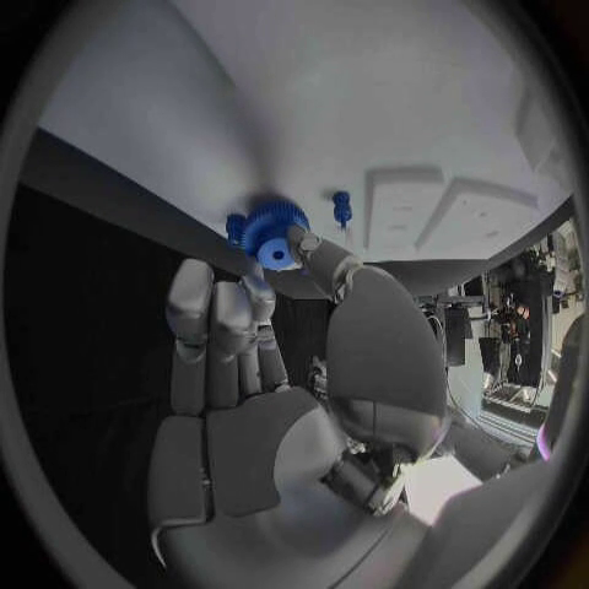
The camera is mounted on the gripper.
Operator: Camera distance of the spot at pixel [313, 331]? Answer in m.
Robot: Looks like 2.375m.
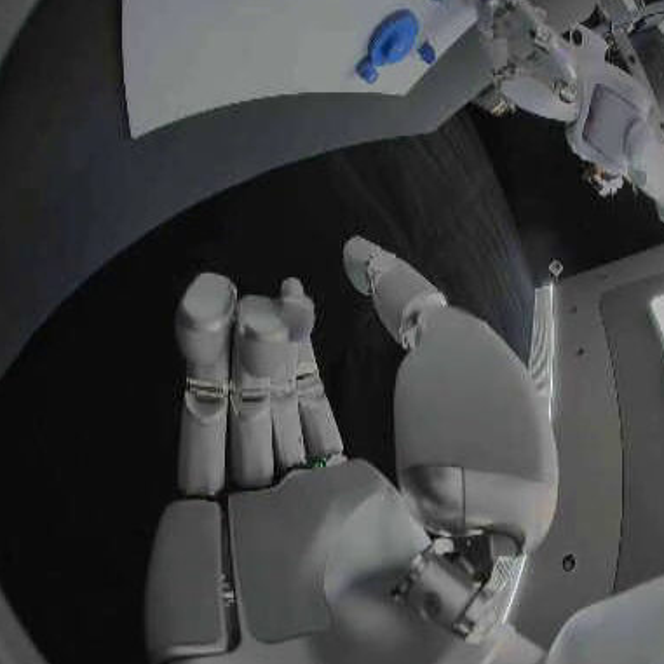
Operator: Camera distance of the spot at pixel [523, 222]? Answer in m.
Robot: Looks like 2.422m.
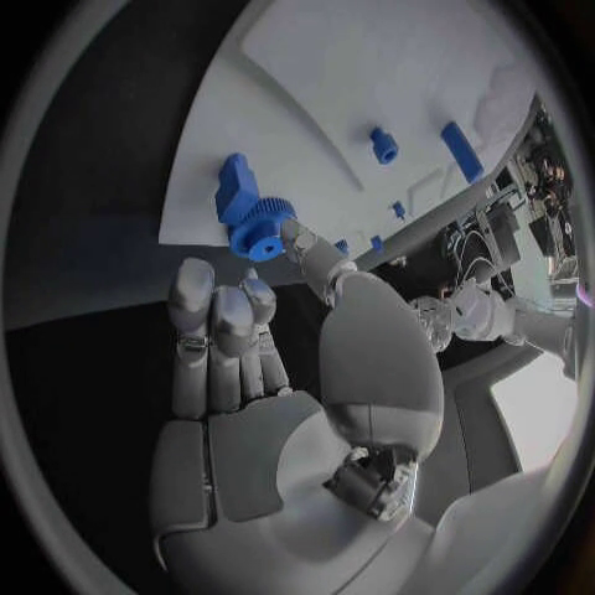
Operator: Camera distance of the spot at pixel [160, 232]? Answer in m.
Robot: Looks like 0.095m.
